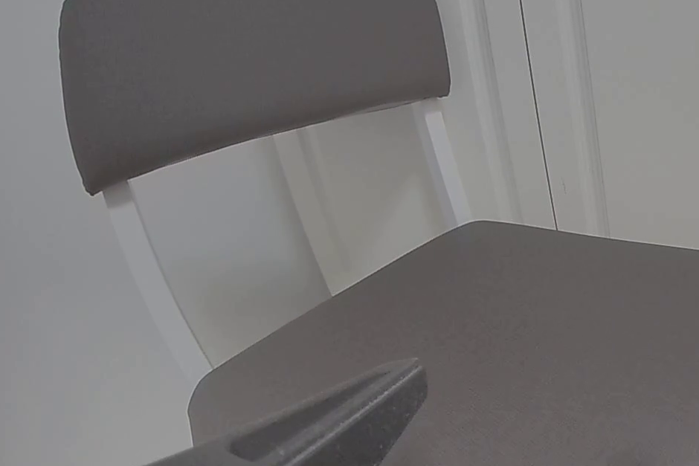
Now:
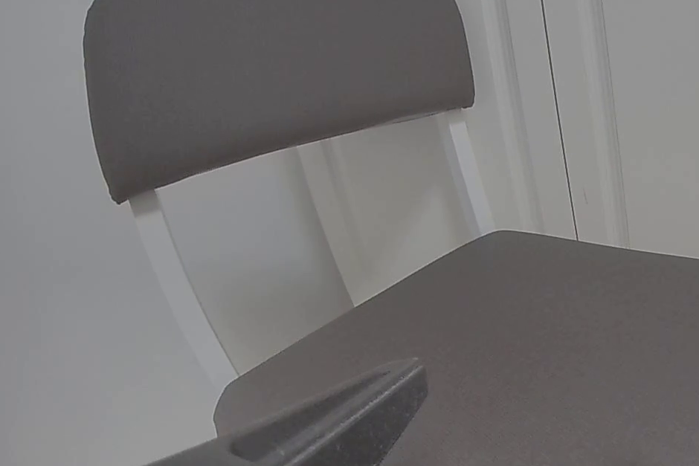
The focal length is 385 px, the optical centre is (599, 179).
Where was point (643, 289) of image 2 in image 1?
[619, 277]
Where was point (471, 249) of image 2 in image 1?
[449, 239]
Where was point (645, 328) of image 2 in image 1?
[618, 316]
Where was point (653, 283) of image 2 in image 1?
[629, 271]
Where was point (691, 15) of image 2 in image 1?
[671, 3]
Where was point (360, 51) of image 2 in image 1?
[333, 39]
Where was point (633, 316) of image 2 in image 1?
[608, 304]
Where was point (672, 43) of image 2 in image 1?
[651, 31]
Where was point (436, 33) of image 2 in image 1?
[411, 21]
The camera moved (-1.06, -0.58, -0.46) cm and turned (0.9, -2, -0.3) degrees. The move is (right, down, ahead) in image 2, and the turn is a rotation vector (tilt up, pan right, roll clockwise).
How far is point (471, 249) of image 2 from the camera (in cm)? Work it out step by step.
In image 1: (449, 239)
Lens distortion: small
Without the rotation = (449, 239) rotated by (-0.9, 2, 0.3) degrees = (464, 244)
Shift in x = 464 - 471 = -7 px, too small to triangulate
Depth by eye ≈ 42.5 cm
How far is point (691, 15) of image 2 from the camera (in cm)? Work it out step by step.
In image 1: (671, 3)
Lens distortion: too large to triangulate
Depth by eye ≈ 48.5 cm
